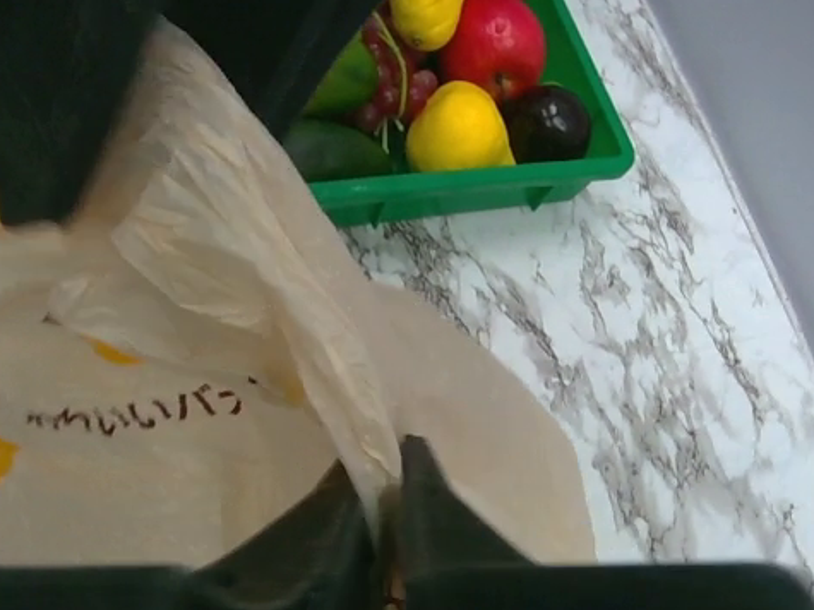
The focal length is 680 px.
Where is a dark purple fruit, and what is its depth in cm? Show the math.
Location: (547, 120)
Edges: (540, 86), (555, 160)
Size in pixels = √((555 − 540)² + (160 − 86)²) = 76 px
True size ≈ 5.2 cm
Depth = focal length × true size / size in pixels = 680 × 5.2 / 76 = 46.5 cm
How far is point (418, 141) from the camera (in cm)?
42.9
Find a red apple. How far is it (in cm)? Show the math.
Location: (494, 50)
Edges: (458, 29), (543, 64)
Size in pixels = √((543 − 458)² + (64 − 29)²) = 92 px
True size ≈ 6.6 cm
Depth = focal length × true size / size in pixels = 680 × 6.6 / 92 = 48.8 cm
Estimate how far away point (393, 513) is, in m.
0.104
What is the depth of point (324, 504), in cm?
10.3
